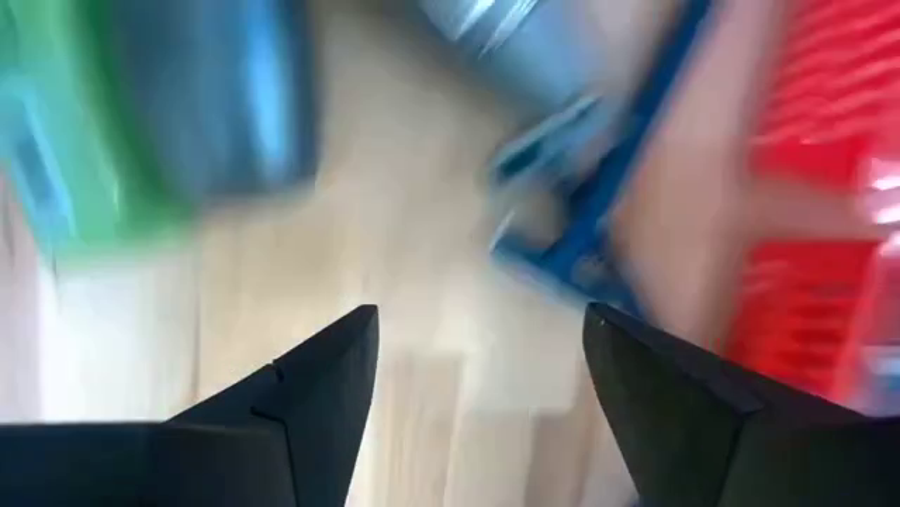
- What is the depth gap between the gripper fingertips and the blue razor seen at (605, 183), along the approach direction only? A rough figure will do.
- Something like 5cm.
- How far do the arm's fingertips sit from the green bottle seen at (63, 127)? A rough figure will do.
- Roughly 11cm.
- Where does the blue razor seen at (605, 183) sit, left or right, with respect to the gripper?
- Confirmed: right.
